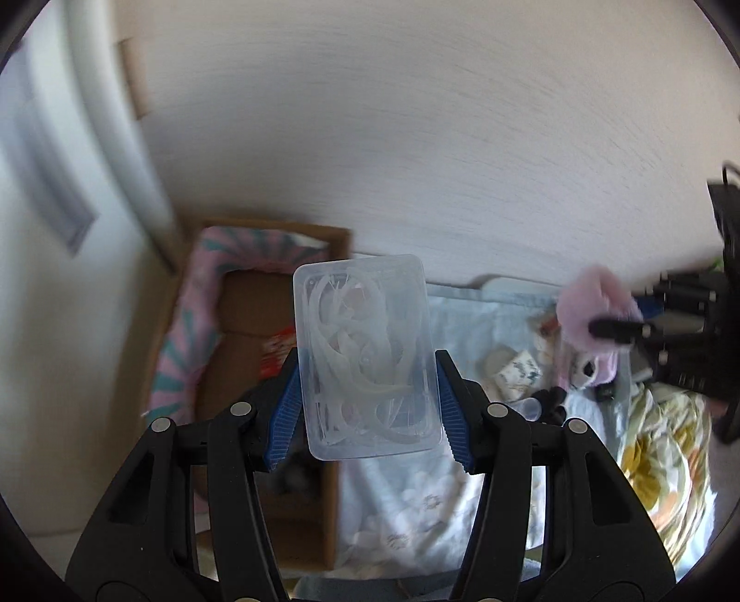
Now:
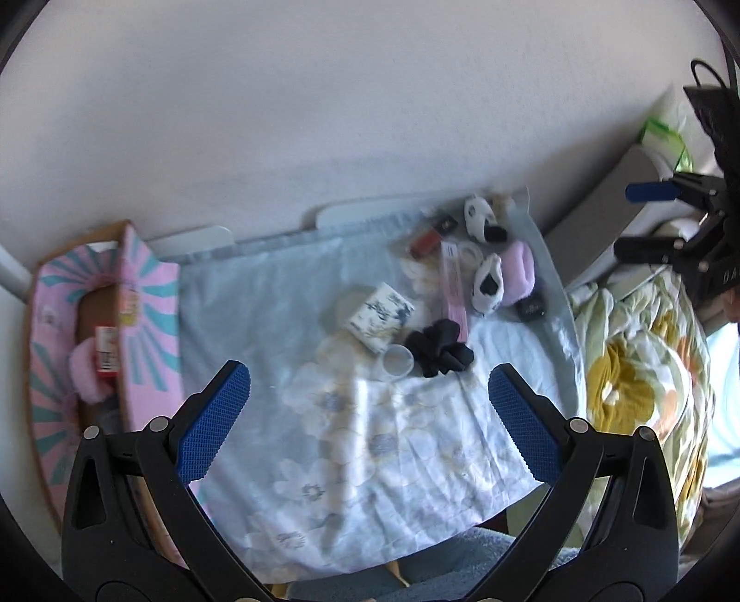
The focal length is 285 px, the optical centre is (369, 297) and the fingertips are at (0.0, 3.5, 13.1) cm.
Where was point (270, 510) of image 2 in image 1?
[393, 512]
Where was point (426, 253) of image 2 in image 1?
[551, 333]
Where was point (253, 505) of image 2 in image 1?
[379, 507]
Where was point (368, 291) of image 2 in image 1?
[513, 353]
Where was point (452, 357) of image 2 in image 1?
[559, 415]
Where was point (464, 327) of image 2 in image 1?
[567, 395]
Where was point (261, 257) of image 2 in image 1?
[437, 300]
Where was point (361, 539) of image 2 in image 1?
[451, 546]
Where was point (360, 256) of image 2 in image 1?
[508, 322]
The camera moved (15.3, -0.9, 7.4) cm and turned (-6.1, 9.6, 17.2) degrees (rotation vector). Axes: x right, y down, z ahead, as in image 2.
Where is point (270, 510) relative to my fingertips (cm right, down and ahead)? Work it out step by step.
In image 1: (393, 512)
Lens distortion: too large to triangulate
Depth by eye ≈ 21.6 cm
Right of the camera ≈ -10.0 cm
Down from the camera ≈ 21.6 cm
From the fingertips = (right, down, depth) − fingertips = (-10.0, 21.6, 21.6) − (0.0, 3.5, 13.1) = (-10.0, 18.1, 8.5) cm
Between the fingers? no
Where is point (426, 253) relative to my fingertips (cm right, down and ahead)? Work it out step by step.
In image 1: (551, 333)
Lens distortion: too large to triangulate
Depth by eye ≈ 37.3 cm
Right of the camera = (x − centre x) × depth / focal length = (426 − 369) × 37.3 / 285 = 7.5 cm
Down from the camera = (y − centre y) × depth / focal length = (253 − 297) × 37.3 / 285 = -5.8 cm
From the fingertips = (right, down, depth) − fingertips = (7.5, -5.8, 37.3) − (0.0, 3.5, 13.1) = (7.5, -9.3, 24.2) cm
Between the fingers? no
